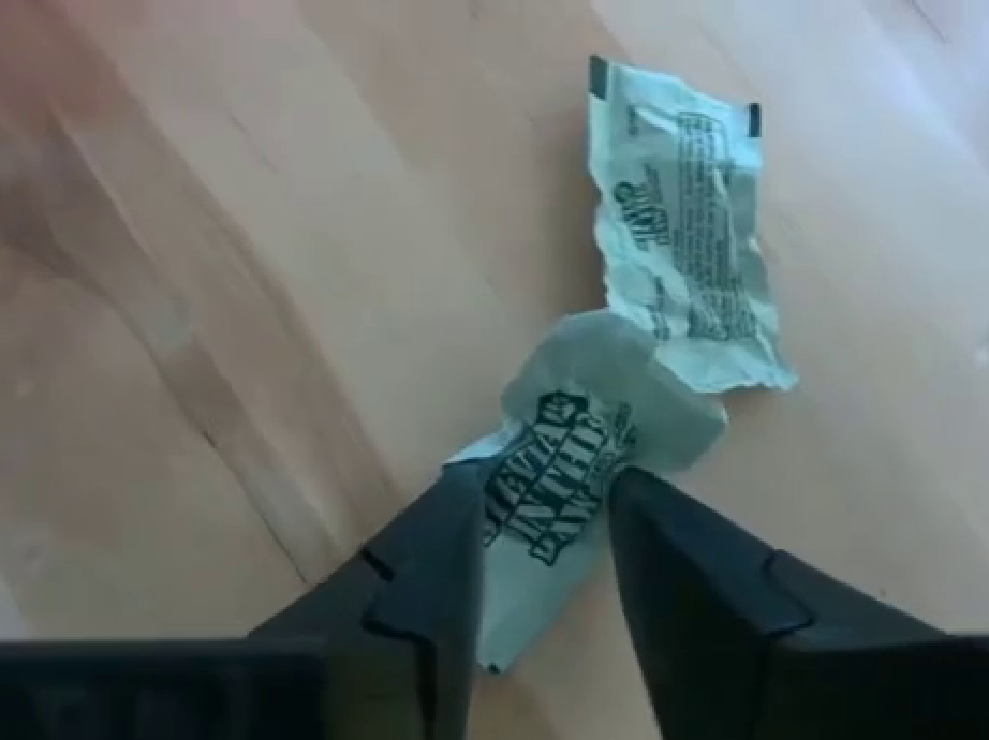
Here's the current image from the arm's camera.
Prompt: The gripper tips — how far from the crumpled sachet seen at x=552, y=483? Tell me briefly.
Response: Looks like 1.1 cm.

